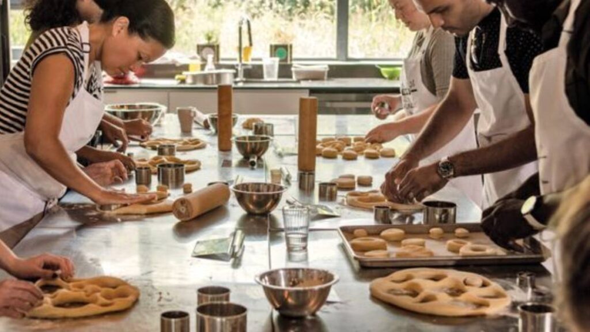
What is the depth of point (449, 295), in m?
2.09
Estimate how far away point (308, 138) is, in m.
3.66
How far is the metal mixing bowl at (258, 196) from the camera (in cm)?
295.7
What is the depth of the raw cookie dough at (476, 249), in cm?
241.4
